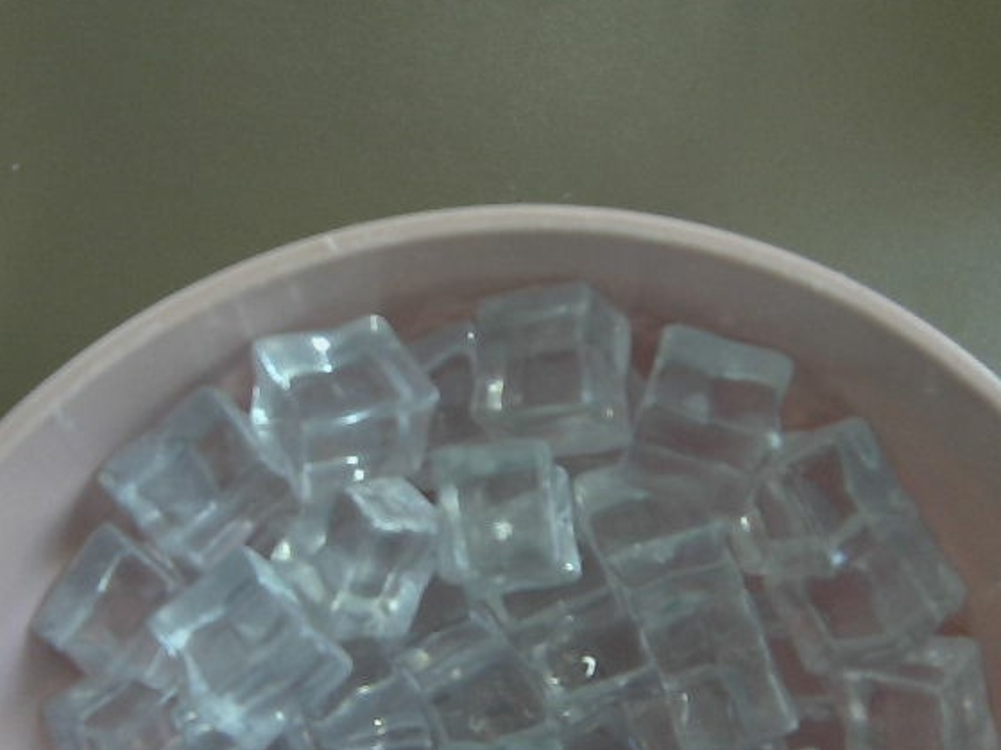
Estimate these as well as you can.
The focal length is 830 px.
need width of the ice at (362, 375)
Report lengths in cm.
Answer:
3.0 centimetres
